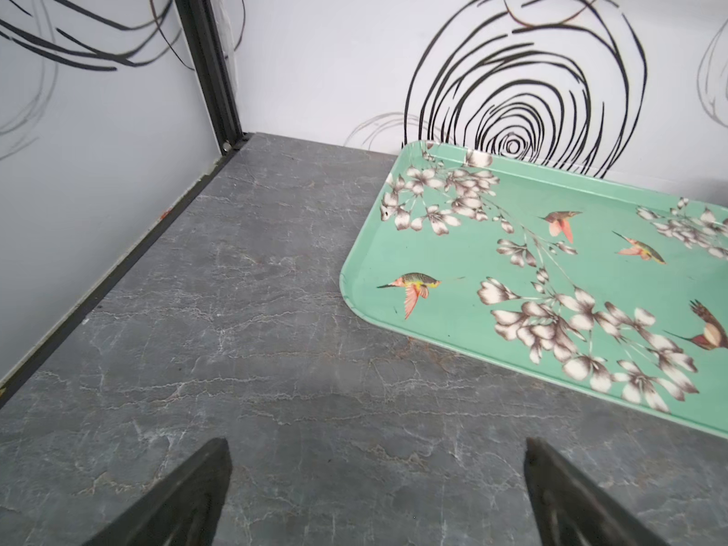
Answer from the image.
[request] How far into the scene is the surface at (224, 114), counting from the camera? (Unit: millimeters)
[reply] 465
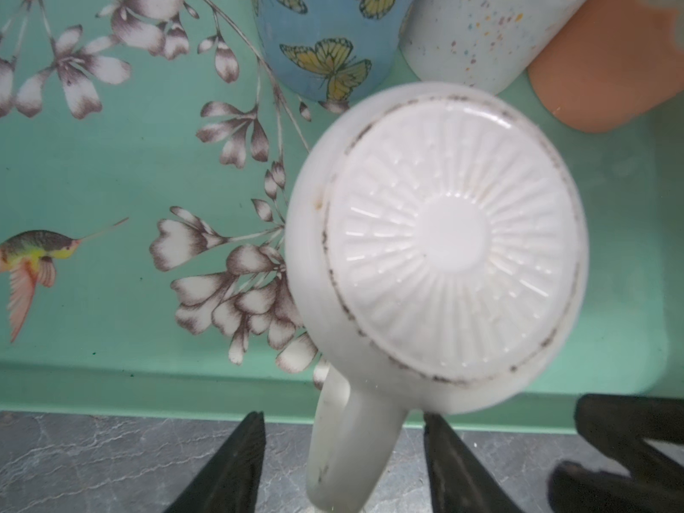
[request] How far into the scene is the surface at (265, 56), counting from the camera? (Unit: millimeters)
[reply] 172
